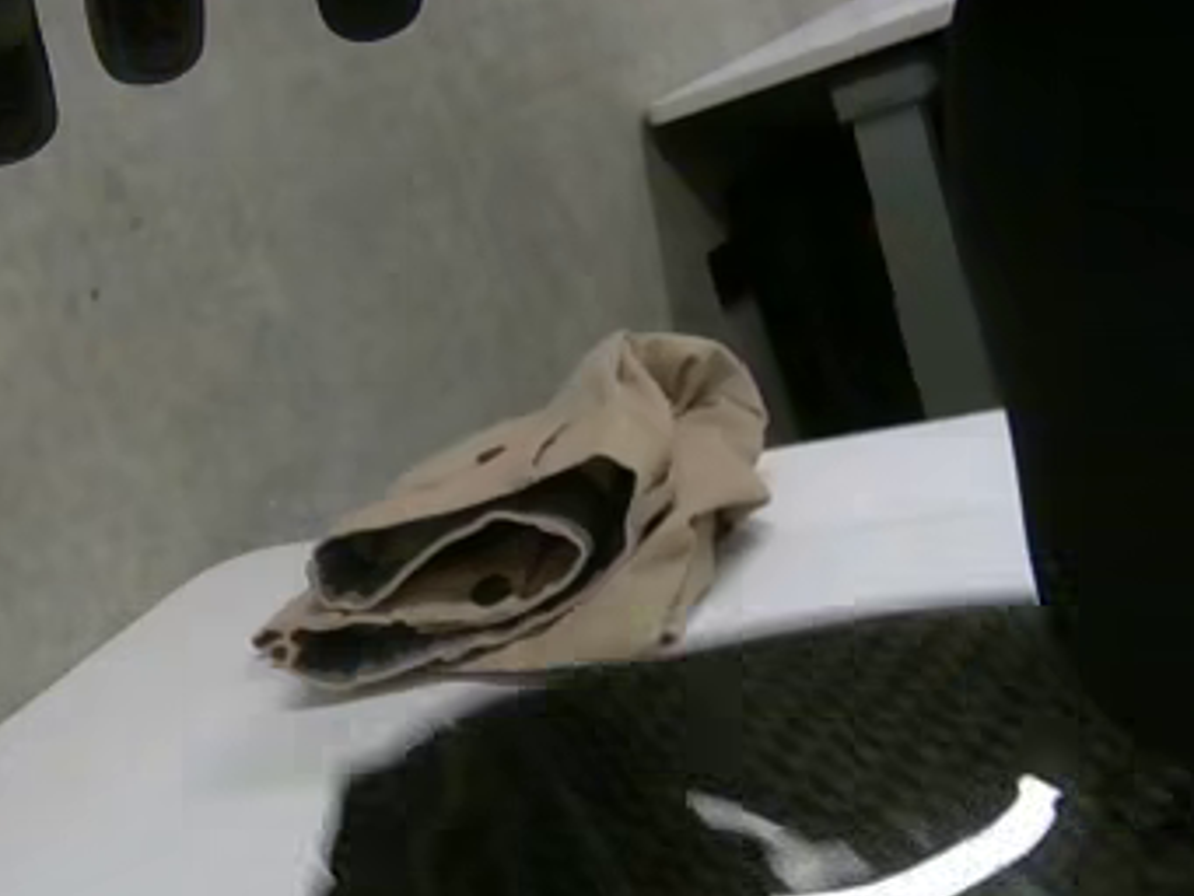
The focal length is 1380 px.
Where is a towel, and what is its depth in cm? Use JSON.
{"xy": [551, 540], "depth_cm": 60.9}
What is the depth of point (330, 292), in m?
1.180
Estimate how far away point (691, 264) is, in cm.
181.2
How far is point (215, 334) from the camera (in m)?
1.056
